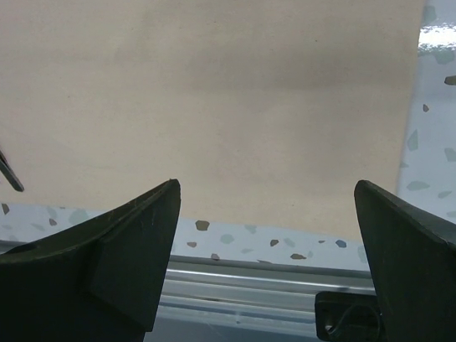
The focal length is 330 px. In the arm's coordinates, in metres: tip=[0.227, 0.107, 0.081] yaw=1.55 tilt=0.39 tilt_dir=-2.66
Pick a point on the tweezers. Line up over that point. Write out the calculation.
Tweezers: pixel (2, 164)
Where the gripper would land: (290, 120)
Error right in the picture ≈ -0.252 m
Error up in the picture ≈ -0.065 m
Picture right, in the arm's axes = (cos(yaw), sin(yaw)) = (cos(1.55), sin(1.55)) = (0.021, 1.000)
Picture up, in the arm's axes = (-sin(yaw), cos(yaw)) = (-1.000, 0.021)
Move = error right * picture right + error up * picture up = -0.252 * (0.021, 1.000) + (-0.065) * (-1.000, 0.021) = (0.060, -0.253) m
New position = tip + move = (0.227, 0.107) + (0.060, -0.253) = (0.287, -0.146) m
Distance to move = sqrt(0.060^2 + (-0.253)^2) = 0.260 m
Lined up before the move (within 0.02 m)? 0.260 >= 0.02, so no
